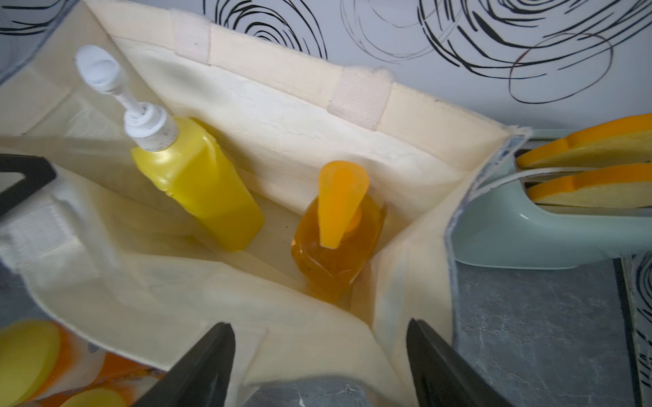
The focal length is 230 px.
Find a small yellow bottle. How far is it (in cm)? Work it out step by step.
Position in the image: (180, 157)
Edges: (140, 170), (190, 119)
Apparent size = sqrt((190 - 140)**2 + (170 - 119)**2) = 71 px
Actual size ~ 6.3 cm
Distance from the camera = focal length * actual size / apparent size = 230 * 6.3 / 71 = 20.4 cm
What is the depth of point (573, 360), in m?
0.318
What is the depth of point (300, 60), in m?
0.181
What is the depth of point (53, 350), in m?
0.172
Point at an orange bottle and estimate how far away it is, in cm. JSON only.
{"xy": [340, 225], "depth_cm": 12.7}
